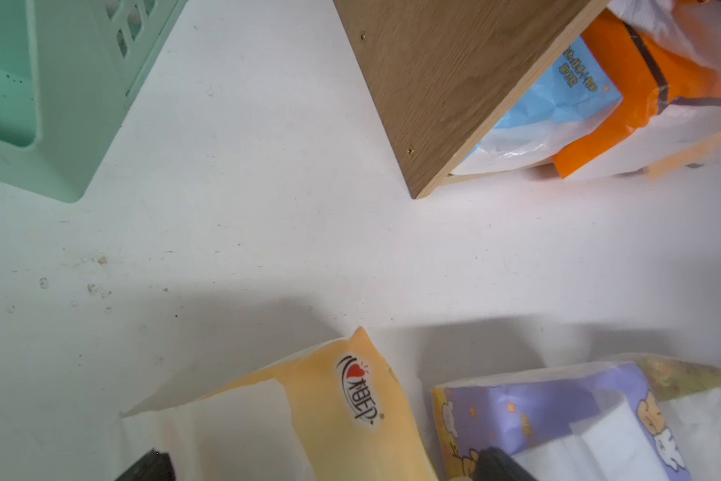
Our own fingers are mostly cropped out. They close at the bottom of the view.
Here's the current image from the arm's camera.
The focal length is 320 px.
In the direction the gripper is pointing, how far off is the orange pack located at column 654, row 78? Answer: 15.1 cm
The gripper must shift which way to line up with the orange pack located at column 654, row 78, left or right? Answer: right
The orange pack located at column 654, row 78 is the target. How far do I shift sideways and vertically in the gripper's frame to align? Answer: right: 18.9 cm / up: 10.3 cm
